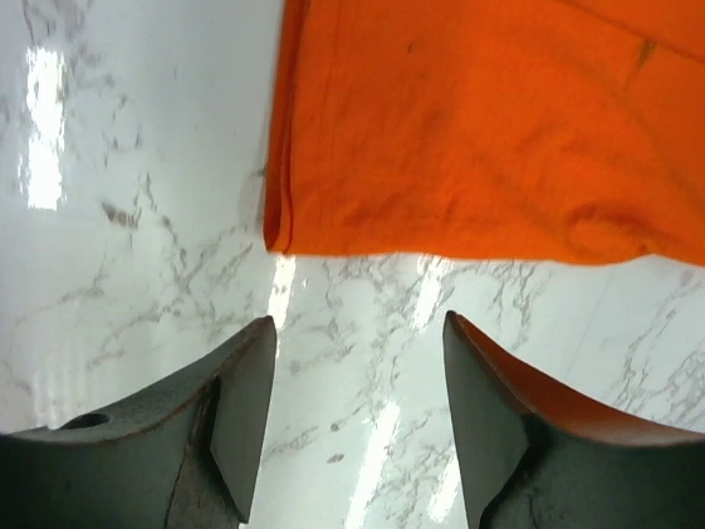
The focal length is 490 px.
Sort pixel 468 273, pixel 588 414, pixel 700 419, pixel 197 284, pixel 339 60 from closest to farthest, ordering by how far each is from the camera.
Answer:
pixel 588 414 → pixel 339 60 → pixel 197 284 → pixel 468 273 → pixel 700 419

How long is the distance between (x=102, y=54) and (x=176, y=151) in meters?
0.042

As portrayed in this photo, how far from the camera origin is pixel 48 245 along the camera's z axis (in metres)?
0.196

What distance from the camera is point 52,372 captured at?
21.8 centimetres

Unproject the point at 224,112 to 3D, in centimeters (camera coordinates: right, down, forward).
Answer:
(-5.2, -6.1, 19.9)

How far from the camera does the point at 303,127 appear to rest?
202mm

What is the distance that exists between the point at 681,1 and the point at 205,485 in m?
0.314

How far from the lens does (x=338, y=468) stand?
1.008 feet

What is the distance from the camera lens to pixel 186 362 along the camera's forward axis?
0.239 metres

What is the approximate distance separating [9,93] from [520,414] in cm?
19.3

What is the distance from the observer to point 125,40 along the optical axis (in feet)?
0.582

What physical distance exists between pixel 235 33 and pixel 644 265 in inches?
11.74

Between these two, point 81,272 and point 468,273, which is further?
point 468,273

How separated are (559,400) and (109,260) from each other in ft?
0.613

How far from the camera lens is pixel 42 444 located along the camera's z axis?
4.2 cm

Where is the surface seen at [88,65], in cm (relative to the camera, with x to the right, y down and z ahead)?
(-9.4, -7.1, 17.7)

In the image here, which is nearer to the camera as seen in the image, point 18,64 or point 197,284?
point 18,64

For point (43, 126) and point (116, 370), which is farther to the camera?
point (116, 370)

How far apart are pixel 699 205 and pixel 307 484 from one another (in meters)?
0.315

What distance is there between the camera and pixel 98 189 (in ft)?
0.637

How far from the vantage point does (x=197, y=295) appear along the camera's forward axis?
0.745 ft

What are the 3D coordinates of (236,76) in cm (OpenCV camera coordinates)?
(-4.6, -7.5, 19.5)

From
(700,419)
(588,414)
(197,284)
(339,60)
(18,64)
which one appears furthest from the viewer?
(700,419)
